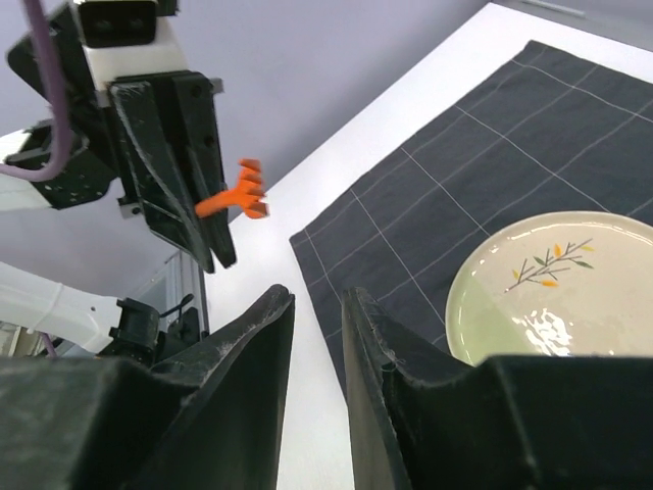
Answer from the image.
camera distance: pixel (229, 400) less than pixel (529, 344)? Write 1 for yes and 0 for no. 1
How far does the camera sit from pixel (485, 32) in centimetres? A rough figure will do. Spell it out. Sixty-four centimetres
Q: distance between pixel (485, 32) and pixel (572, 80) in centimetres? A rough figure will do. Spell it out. Twenty-one centimetres
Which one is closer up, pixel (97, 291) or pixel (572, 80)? Pixel (572, 80)
